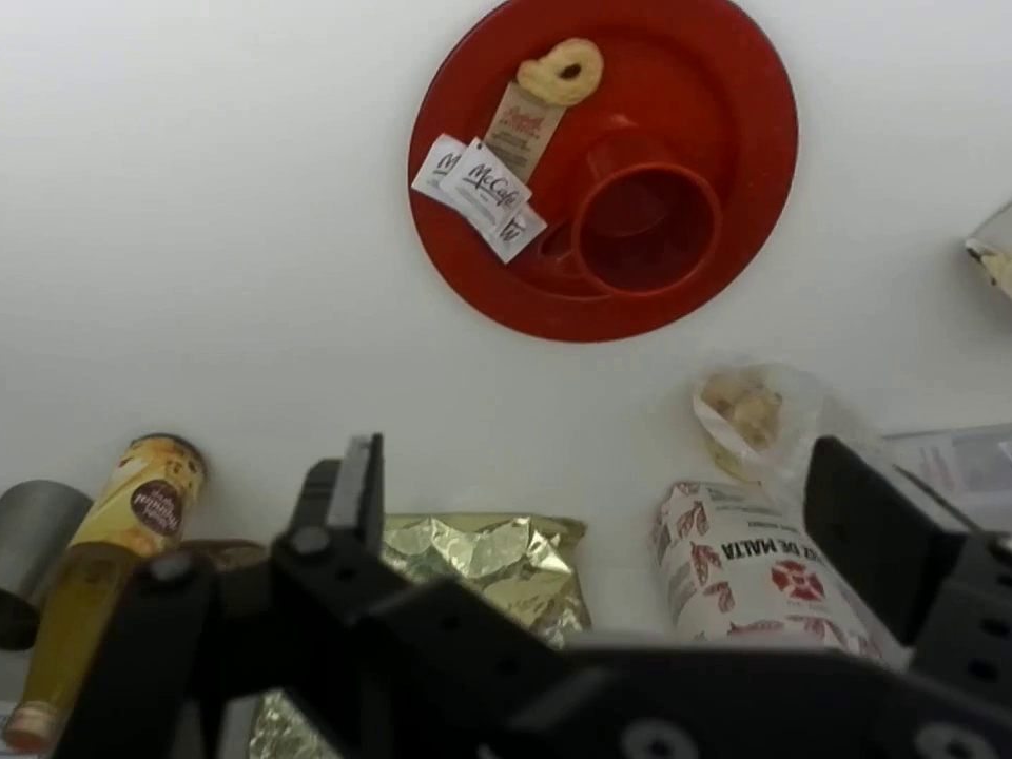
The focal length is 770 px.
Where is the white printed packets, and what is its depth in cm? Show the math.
Pixel: (487, 188)
Endpoints: (463, 218), (505, 166)
Apparent size = √((505 − 463)² + (218 − 166)²) = 67 px
Physical size ≈ 4.8 cm
Distance = focal length × physical size / apparent size = 770 × 4.8 / 67 = 55.2 cm
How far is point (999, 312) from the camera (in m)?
0.60
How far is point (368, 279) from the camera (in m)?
0.61
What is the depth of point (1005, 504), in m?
0.61
